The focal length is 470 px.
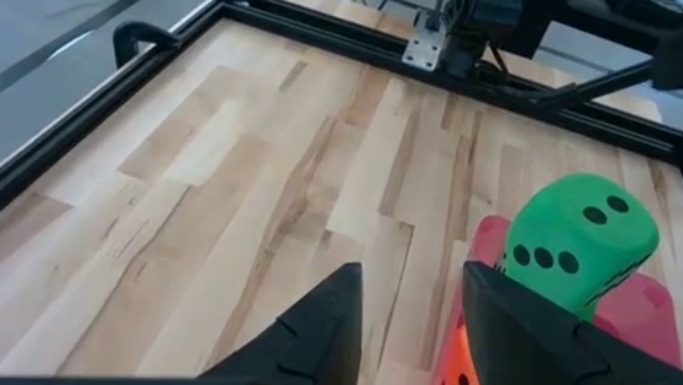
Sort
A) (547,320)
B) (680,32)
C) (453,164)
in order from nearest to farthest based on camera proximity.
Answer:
(547,320) → (680,32) → (453,164)

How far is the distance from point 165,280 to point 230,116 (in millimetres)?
231

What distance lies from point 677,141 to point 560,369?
2.576 ft

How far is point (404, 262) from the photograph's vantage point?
46.6cm

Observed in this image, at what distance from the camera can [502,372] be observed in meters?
0.080

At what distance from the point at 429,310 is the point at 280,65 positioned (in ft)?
1.327

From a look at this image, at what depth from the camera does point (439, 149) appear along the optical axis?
597 mm

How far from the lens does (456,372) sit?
13.51 inches

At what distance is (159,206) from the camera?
1.529 ft

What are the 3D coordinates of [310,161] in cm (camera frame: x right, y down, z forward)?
(-3.5, -3.6, 54.4)

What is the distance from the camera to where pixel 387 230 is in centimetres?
49.1

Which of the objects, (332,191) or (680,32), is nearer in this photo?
(680,32)

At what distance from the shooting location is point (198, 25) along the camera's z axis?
26.63 inches

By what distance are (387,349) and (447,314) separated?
72 millimetres

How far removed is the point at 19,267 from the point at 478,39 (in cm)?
59.1

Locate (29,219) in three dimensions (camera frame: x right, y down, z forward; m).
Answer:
(-0.277, 0.024, 0.433)

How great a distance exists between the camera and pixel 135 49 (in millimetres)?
619

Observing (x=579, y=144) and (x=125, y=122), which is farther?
(x=579, y=144)

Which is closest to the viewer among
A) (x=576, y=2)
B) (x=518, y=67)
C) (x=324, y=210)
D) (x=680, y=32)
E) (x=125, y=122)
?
(x=680, y=32)

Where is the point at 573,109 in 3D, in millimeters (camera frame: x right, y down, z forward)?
(352, -126, 686)

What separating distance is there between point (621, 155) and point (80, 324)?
0.689 meters

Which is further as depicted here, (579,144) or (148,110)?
(579,144)

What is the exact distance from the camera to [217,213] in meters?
0.472
